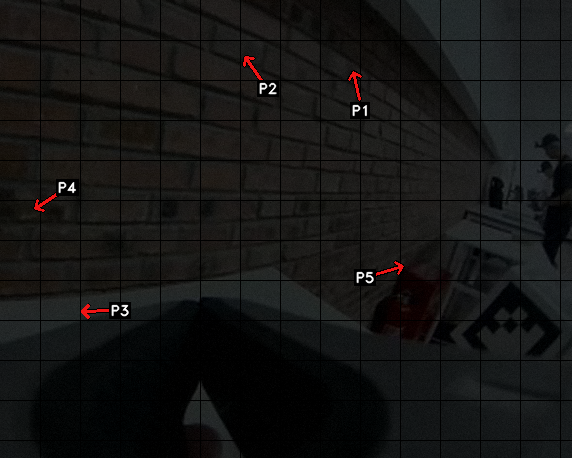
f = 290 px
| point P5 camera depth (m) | 1.64 |
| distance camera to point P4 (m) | 0.30 |
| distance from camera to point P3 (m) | 0.36 |
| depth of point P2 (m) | 0.45 |
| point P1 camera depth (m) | 0.72 |
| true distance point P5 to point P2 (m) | 1.46 |
